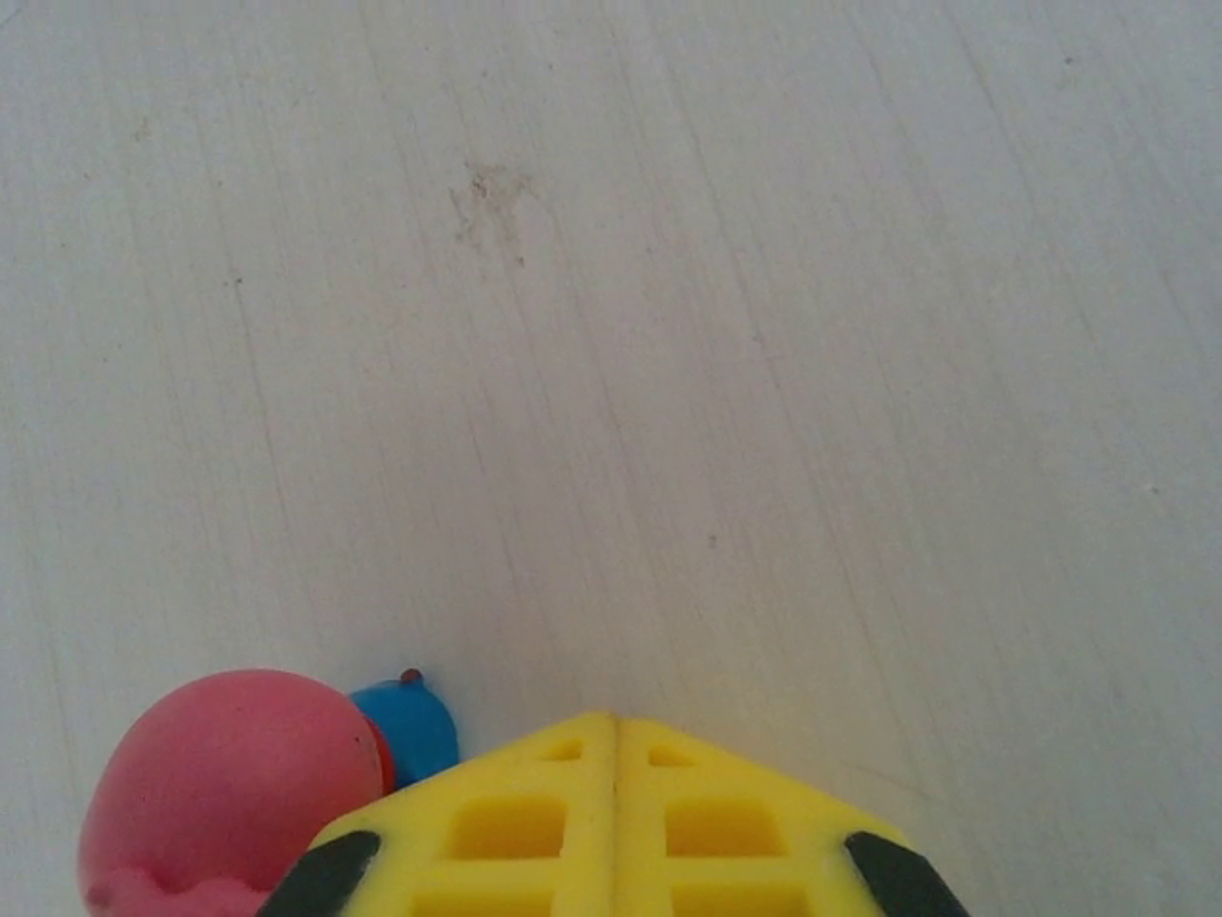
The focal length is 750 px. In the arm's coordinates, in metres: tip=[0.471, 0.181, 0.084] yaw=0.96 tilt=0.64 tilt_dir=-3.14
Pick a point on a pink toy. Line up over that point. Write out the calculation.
Pink toy: at (226, 778)
Going straight down, the gripper lands at: (626, 747)
Offset right in the picture ≈ -0.024 m
Offset up in the picture ≈ 0.004 m
Picture right, in the arm's axes = (cos(yaw), sin(yaw)) = (cos(0.96), sin(0.96)) = (0.574, 0.819)
Picture up, in the arm's axes = (-sin(yaw), cos(yaw)) = (-0.819, 0.574)
Move = offset right · picture right + offset up · picture up = -0.024 · (0.574, 0.819) + 0.004 · (-0.819, 0.574) = (-0.017, -0.017) m
Target = tip + move = (0.471, 0.181) + (-0.017, -0.017) = (0.454, 0.164) m
Distance to move = √((-0.017)² + (-0.017)²) = 0.024 m
Lined up before the move (within 0.02 m)? 0.024 ≥ 0.02, so no
